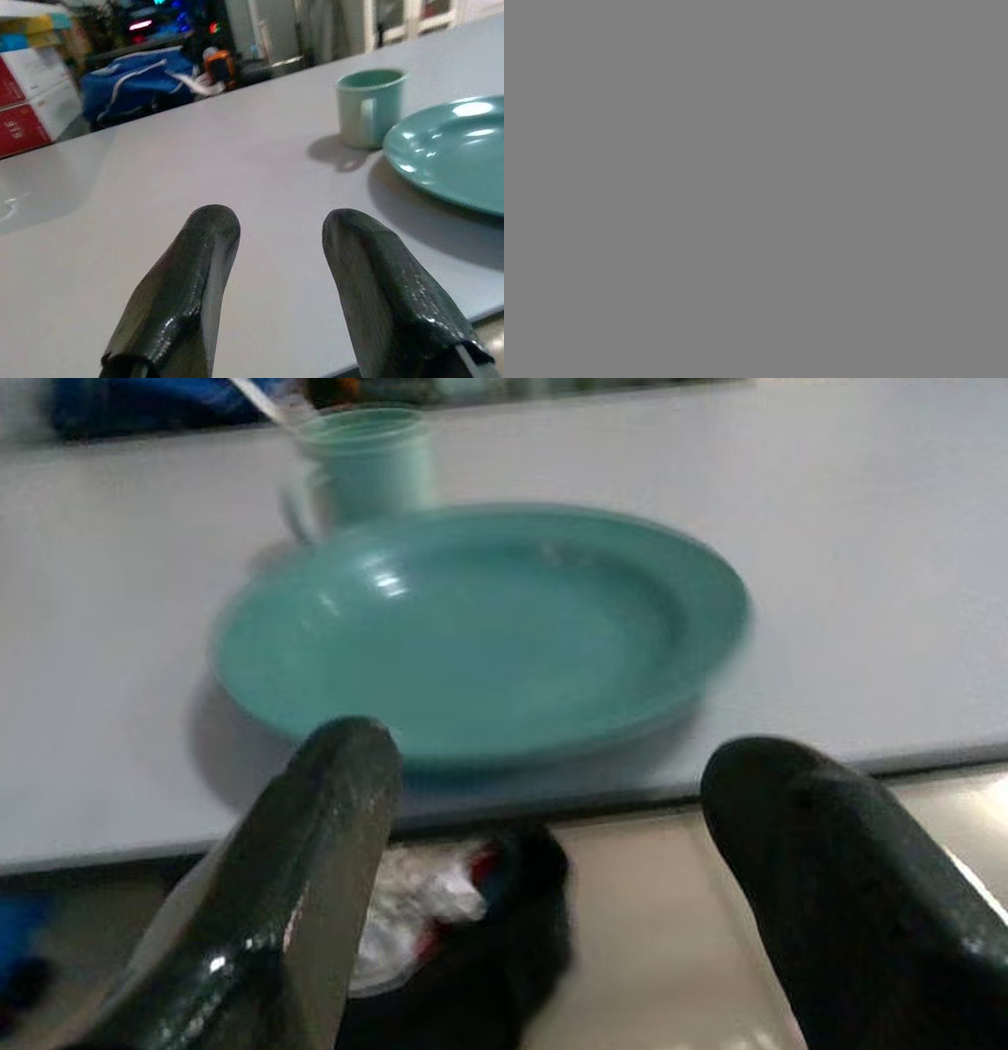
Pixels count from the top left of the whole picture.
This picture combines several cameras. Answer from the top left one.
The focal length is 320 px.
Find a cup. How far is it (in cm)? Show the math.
Location: (369, 106)
Edges: (338, 108), (400, 108)
Size in the image = 400 - 338 = 62 px
Actual size ≈ 7.0 cm
Distance from the camera = focal length * actual size / size in the image = 320 * 7.0 / 62 = 36.1 cm
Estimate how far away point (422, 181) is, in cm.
27.4
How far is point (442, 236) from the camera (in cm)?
24.4
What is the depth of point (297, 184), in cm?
36.1
